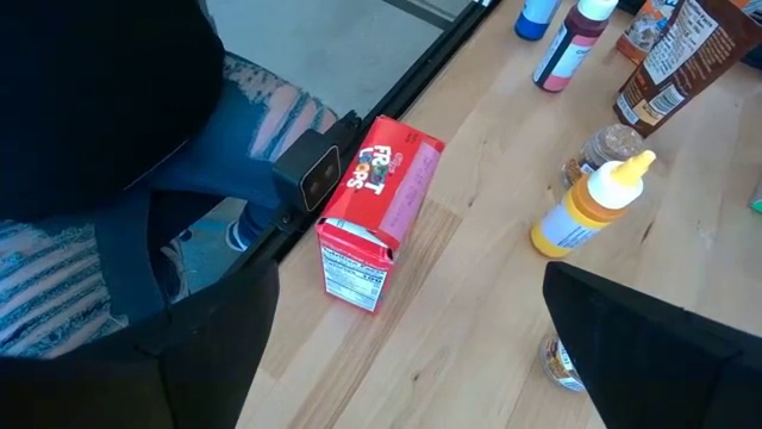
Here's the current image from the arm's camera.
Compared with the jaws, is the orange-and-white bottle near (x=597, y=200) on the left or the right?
Right for the orange-and-white bottle near (x=597, y=200).
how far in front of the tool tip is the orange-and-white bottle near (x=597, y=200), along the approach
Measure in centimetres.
Looks like 13.1 cm.
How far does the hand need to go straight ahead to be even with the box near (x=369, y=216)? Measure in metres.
0.065 m ahead.
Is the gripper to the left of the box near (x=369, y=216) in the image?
No.
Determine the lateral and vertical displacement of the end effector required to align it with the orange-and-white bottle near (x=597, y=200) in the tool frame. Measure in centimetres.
It's 12.5 cm to the right and 2.2 cm down in the gripper's frame.
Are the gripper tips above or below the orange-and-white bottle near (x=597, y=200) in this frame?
In the frame, the gripper tips are below the orange-and-white bottle near (x=597, y=200).
